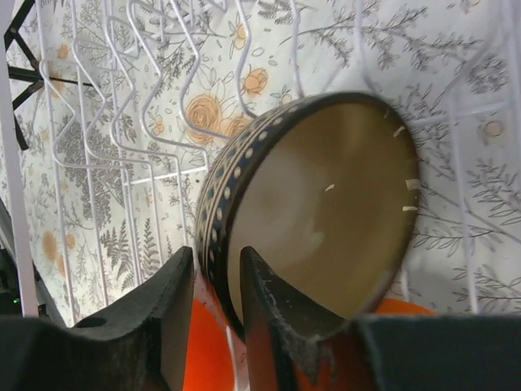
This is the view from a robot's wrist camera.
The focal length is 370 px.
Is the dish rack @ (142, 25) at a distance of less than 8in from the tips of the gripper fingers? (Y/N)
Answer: N
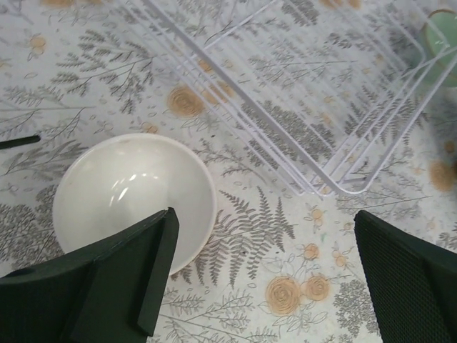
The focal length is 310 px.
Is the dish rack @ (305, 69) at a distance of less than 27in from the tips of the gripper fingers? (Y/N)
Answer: Y
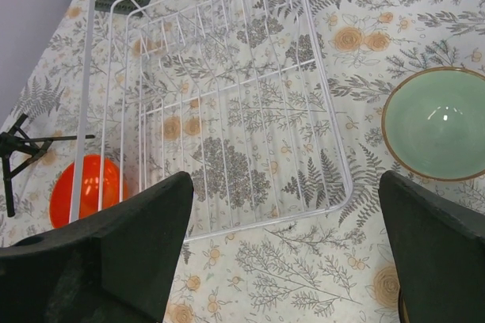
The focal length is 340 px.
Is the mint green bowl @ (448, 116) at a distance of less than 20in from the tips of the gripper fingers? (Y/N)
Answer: Y
